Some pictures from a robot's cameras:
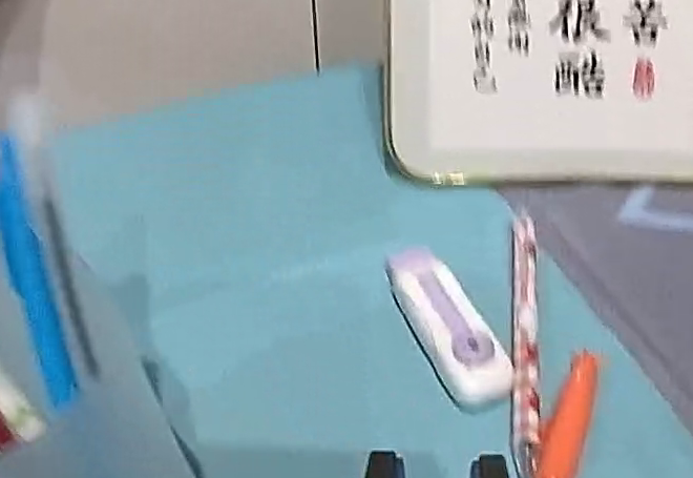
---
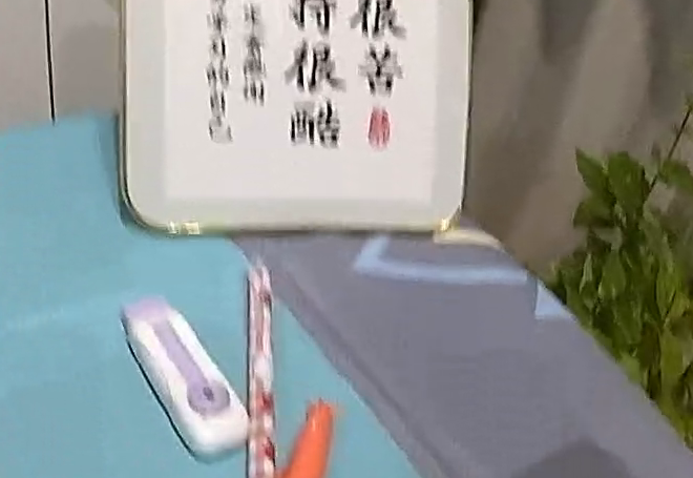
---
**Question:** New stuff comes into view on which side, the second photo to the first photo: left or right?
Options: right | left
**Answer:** left

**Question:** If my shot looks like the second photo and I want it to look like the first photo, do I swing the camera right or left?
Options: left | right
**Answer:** left

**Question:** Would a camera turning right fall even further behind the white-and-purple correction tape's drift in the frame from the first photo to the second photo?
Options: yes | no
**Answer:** yes

